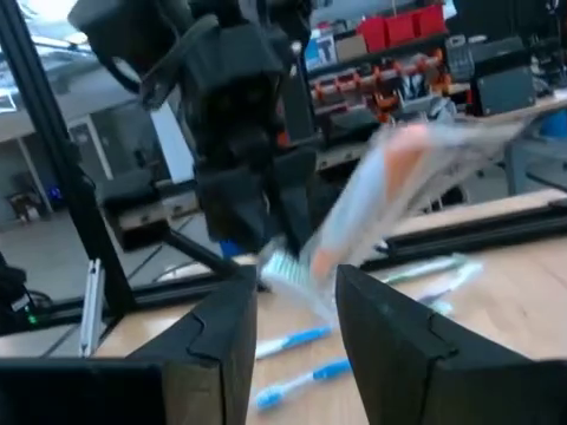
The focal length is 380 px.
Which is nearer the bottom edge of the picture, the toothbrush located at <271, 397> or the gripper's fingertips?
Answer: The toothbrush located at <271, 397>
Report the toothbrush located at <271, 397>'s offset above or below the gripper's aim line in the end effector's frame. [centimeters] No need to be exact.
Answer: 24 centimeters down
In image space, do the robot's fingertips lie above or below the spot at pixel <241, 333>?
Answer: Above
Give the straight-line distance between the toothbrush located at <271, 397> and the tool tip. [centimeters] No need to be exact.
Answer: Approximately 30 centimeters
